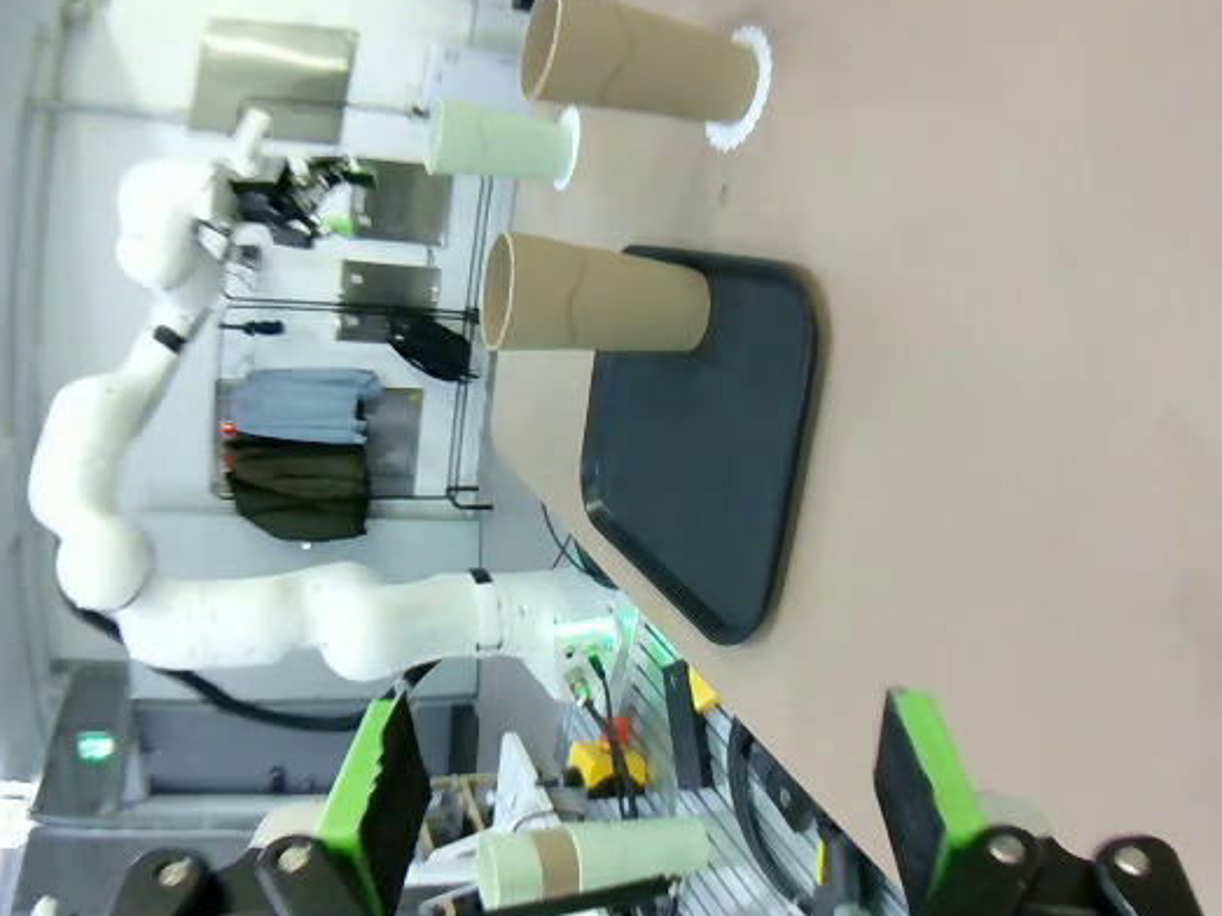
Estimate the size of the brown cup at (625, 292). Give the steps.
Real span ≈ 16.7 cm
Edges: (484, 292), (709, 292)
Apparent span = 709 − 484 = 225 px
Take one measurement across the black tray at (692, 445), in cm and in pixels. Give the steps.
Real span ≈ 26.2 cm
Edges: (670, 598), (721, 256)
Apparent span = √((721 − 670)² + (598 − 256)²) = 346 px
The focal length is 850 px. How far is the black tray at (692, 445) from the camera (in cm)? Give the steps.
Distance from the camera = focal length × real span / apparent span = 850 × 26.2 / 346 = 64.4 cm
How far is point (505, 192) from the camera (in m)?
4.22
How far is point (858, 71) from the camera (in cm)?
45.7
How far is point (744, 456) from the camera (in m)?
0.57
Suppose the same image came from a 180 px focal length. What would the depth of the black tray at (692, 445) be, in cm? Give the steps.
Distance from the camera = focal length × real span / apparent span = 180 × 26.2 / 346 = 13.6 cm
